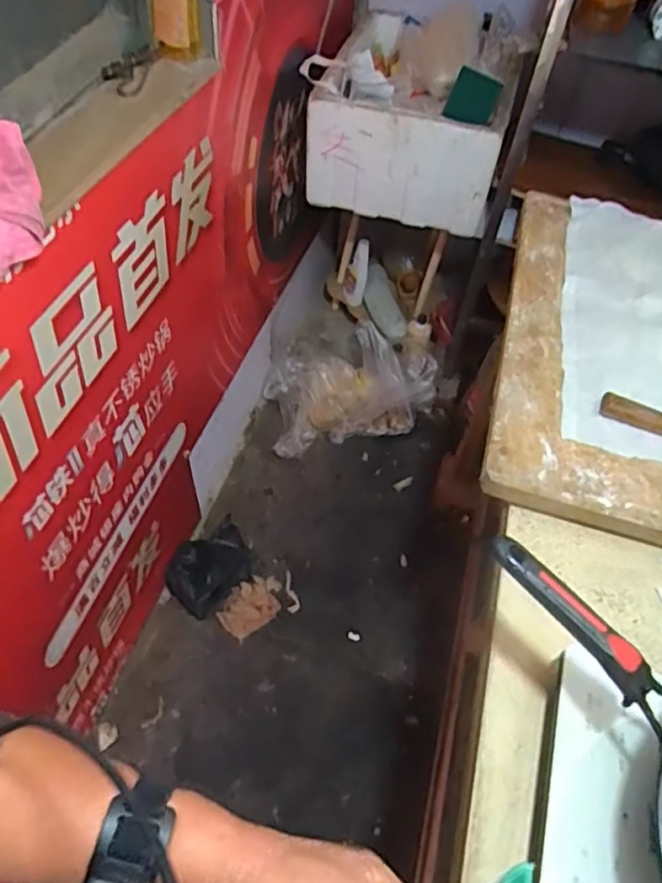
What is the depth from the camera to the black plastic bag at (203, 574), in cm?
149.2
